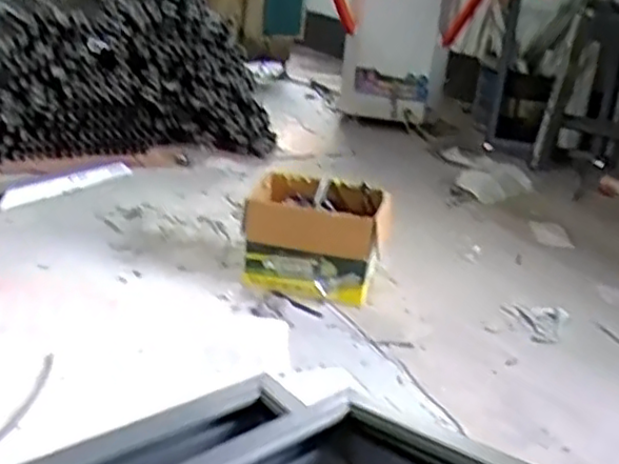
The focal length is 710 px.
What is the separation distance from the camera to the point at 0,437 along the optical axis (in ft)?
4.000

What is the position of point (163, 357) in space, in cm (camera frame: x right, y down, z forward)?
(-32.0, 27.5, 155.5)

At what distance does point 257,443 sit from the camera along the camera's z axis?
76.9cm

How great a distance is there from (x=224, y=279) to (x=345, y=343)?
433 mm

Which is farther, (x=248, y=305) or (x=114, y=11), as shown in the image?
(x=114, y=11)

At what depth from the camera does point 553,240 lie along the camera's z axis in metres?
2.380

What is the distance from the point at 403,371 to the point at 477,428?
23.1cm

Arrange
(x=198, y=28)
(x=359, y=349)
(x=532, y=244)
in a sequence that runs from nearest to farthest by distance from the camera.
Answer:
(x=359, y=349) < (x=532, y=244) < (x=198, y=28)

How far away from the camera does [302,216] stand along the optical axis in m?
1.777

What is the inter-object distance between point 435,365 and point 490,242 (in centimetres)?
75.9

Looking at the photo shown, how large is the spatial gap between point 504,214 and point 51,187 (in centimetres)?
154.3

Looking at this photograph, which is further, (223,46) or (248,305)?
(223,46)

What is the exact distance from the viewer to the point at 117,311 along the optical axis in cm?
171.0

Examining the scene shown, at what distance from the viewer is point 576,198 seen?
8.692ft

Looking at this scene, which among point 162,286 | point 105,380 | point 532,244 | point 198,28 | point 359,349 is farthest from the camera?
point 198,28

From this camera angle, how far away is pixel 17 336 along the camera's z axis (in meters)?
1.535

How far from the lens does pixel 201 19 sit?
2.701 metres

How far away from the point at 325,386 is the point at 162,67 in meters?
1.654

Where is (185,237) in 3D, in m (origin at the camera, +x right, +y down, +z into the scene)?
(-0.381, 0.016, 2.183)

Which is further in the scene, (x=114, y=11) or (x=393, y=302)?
(x=114, y=11)

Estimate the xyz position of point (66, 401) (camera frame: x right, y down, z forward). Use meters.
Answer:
(-0.468, 0.327, 1.368)

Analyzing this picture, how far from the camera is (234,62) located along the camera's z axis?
2.852 metres

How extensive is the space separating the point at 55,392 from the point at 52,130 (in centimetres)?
147.9
